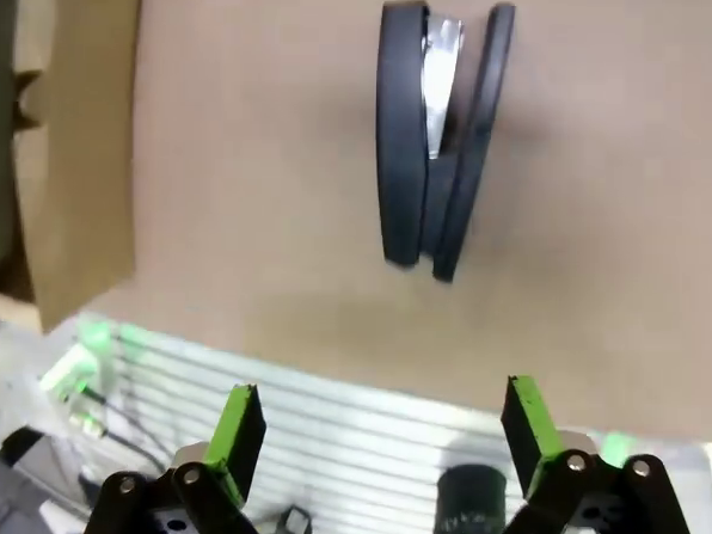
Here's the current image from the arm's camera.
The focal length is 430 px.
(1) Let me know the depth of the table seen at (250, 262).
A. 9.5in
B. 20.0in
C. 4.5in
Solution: A
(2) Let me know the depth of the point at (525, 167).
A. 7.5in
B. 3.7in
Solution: A
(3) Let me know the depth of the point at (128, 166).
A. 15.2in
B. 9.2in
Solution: B
